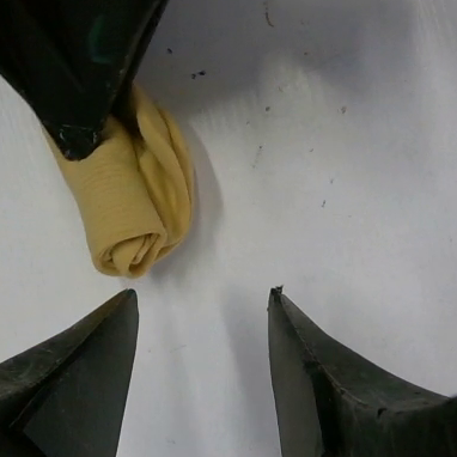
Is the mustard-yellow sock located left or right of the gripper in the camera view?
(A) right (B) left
B

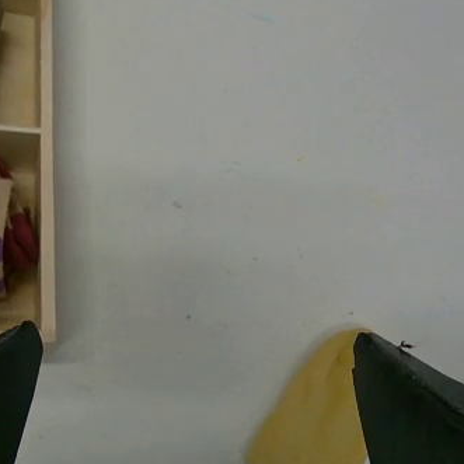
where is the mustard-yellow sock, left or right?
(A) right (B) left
A

